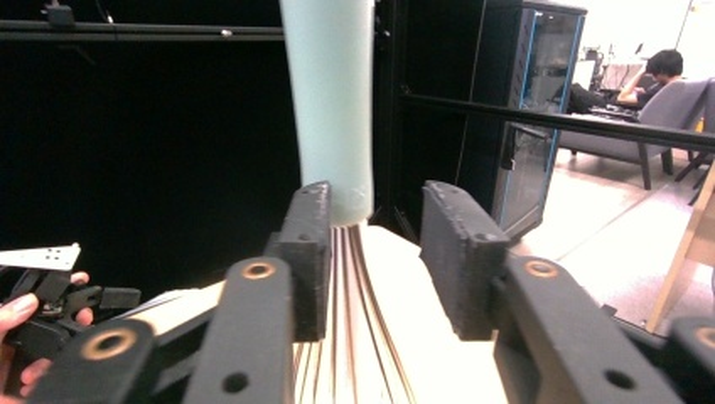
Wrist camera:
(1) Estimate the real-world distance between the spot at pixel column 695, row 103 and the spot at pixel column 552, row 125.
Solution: 2.49 metres
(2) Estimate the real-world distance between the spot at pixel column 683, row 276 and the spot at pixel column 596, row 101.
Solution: 2.06 metres
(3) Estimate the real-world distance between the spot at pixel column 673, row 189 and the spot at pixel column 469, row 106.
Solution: 2.38 metres
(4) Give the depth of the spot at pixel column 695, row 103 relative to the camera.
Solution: 2.61 metres
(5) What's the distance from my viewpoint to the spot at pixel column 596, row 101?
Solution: 2.94 metres
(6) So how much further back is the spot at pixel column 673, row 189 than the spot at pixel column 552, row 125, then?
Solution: 1.58 metres
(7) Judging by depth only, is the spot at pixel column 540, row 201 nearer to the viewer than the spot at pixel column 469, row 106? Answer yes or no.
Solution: no
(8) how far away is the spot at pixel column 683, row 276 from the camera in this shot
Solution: 1.34 metres
